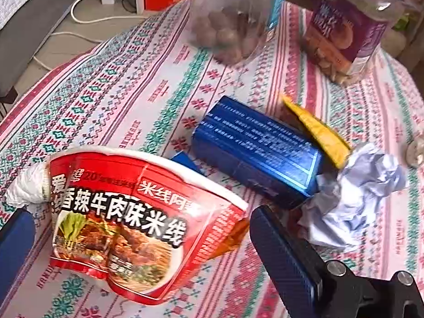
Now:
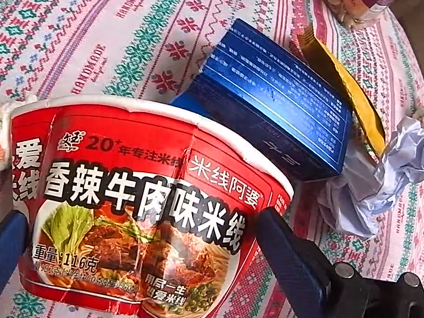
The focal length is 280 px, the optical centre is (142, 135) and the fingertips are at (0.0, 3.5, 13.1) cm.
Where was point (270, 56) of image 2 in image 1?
[247, 118]
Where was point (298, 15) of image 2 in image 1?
[290, 83]
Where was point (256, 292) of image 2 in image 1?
[249, 295]
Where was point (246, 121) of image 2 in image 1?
[232, 165]
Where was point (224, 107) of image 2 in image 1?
[214, 156]
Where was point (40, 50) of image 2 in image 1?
[96, 124]
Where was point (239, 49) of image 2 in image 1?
[222, 116]
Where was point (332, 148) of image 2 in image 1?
[300, 178]
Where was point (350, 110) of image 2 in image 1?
[318, 148]
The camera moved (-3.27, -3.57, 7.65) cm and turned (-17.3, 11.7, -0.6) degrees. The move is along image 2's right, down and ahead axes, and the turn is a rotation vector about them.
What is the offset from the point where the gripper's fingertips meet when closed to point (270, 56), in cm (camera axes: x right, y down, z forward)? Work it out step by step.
Same point in image 1: (247, 118)
Lens distortion: too large to triangulate
Estimated depth ≈ 14.8 cm
Right of the camera ≈ 7.6 cm
Down from the camera ≈ -4.6 cm
From the fingertips = (right, down, depth) − fingertips = (7.6, -4.6, 14.8) − (0.0, 3.5, 13.1) = (7.6, -8.1, 1.7) cm
Would closing now pinch that exact spot? no
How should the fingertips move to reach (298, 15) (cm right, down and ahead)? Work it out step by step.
Same point in image 1: (290, 83)
Lens distortion: too large to triangulate
Estimated depth ≈ 22.1 cm
Right of the camera ≈ 15.0 cm
Down from the camera ≈ -11.5 cm
From the fingertips = (right, down, depth) − fingertips = (15.0, -11.5, 22.1) − (0.0, 3.5, 13.1) = (15.0, -15.0, 9.0) cm
Would closing now pinch that exact spot? no
